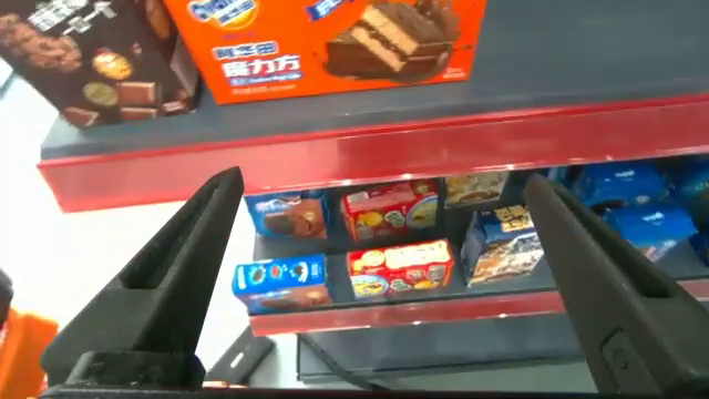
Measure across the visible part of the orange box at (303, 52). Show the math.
Physical size: about 17.2 cm
Edge pixels: (191, 52), (474, 52)
Apparent size = 474 - 191 = 283 px
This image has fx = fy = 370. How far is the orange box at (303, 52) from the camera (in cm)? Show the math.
Depth = focal length * physical size / apparent size = 370 * 17.2 / 283 = 22.5 cm
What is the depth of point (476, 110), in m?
0.234
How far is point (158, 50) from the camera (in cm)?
21.2
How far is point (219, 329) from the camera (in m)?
1.105
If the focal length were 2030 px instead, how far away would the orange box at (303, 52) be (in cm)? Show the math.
Depth = focal length * physical size / apparent size = 2030 * 17.2 / 283 = 123.4 cm
